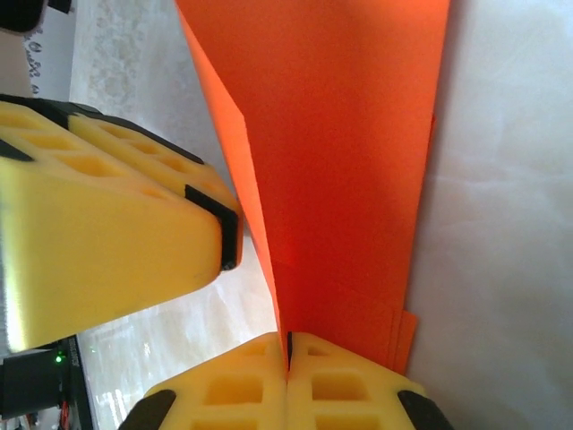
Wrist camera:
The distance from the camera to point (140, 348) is 0.222 m.
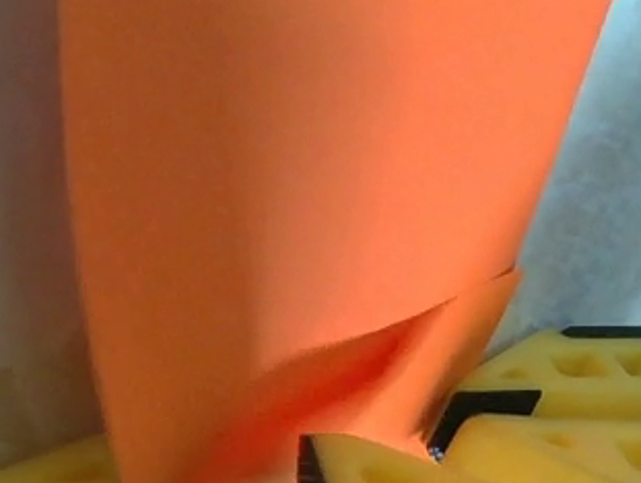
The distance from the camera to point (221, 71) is 0.074 m.
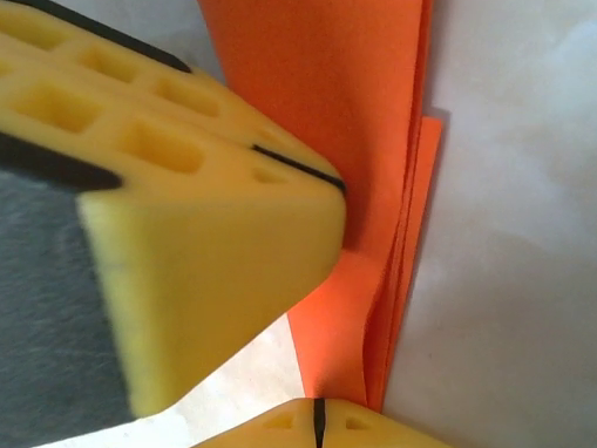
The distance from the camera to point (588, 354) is 0.059 m.
